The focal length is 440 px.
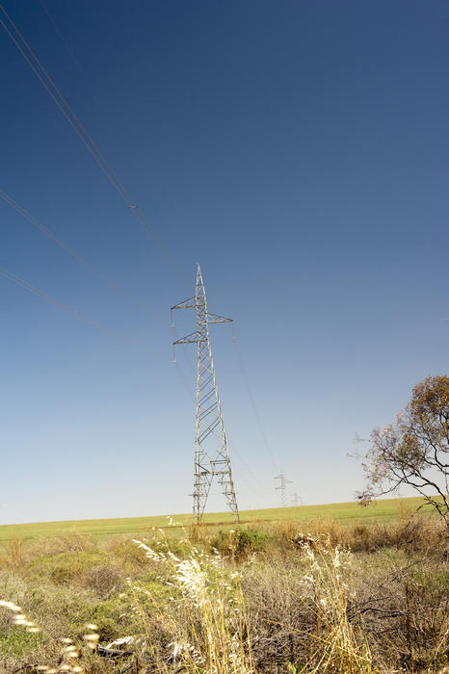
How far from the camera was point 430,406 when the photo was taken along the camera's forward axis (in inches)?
571

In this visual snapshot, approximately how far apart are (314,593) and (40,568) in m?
12.8

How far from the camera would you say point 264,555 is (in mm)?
17625

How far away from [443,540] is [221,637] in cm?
1384

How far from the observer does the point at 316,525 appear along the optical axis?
67.1ft

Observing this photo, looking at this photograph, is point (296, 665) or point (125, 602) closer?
point (296, 665)

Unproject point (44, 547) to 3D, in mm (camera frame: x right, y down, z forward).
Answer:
(-8638, 10120, 20922)

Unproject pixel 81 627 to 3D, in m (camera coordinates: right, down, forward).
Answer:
(-2.61, 5.30, 7.94)

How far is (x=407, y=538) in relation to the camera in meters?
18.4

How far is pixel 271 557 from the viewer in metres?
17.4

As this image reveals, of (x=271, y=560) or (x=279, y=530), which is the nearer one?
(x=271, y=560)

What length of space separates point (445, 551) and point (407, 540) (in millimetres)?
4505

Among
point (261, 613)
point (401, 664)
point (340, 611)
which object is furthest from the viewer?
point (261, 613)

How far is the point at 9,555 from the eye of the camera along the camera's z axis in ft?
61.6

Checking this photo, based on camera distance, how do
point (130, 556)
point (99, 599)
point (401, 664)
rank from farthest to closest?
point (130, 556) → point (99, 599) → point (401, 664)

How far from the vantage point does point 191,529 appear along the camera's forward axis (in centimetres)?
2241

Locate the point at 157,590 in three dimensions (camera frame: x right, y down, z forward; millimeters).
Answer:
(-1543, 5852, 10031)

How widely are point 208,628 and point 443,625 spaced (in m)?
4.08

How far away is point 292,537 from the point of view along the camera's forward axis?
19891 millimetres

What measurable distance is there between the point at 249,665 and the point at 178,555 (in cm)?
1448

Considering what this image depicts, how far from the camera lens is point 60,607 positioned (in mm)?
9227

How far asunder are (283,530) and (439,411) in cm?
1108

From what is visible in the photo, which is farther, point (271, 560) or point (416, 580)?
point (271, 560)
